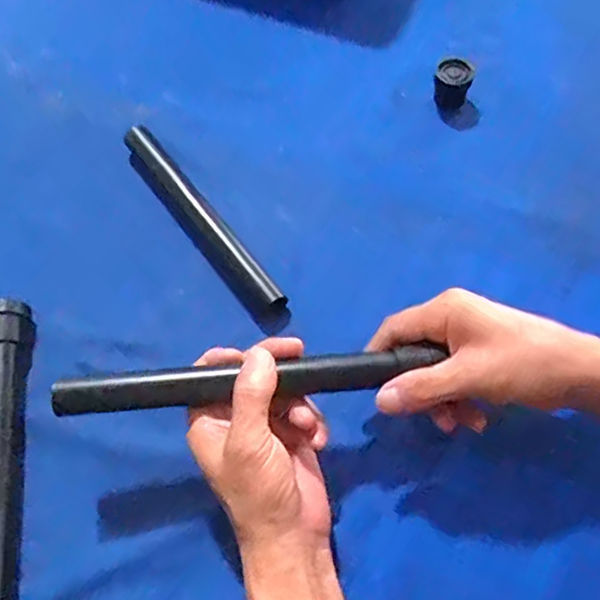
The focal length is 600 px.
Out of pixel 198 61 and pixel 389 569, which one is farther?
pixel 198 61

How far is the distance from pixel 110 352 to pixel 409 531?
0.265 m

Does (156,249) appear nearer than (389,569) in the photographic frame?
No

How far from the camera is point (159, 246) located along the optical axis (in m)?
0.510

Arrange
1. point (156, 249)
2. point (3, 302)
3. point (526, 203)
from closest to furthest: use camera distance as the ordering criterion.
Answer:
point (3, 302) < point (156, 249) < point (526, 203)

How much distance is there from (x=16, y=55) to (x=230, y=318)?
382mm

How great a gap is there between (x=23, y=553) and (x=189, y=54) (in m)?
0.453

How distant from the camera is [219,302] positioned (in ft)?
1.587

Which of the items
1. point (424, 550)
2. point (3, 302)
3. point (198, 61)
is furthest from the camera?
point (198, 61)

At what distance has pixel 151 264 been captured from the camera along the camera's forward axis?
1.664ft

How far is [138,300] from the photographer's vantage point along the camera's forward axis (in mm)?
499

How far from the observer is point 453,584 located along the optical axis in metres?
0.391

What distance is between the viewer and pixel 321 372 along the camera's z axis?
1.262 feet

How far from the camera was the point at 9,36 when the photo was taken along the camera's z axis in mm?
625

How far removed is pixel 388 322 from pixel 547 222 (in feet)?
1.323

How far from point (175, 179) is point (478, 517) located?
35.0 cm

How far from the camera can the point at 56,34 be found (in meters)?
0.624

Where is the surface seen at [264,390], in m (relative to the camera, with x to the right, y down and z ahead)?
(-0.021, 0.054, 0.356)

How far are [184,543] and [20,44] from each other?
1.729 ft

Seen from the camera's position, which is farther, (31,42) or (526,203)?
(526,203)

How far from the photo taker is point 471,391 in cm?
35.7

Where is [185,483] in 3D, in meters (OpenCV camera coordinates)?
(-0.080, 0.128, 0.418)

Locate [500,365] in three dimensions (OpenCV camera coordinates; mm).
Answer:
(118, 39, 351)
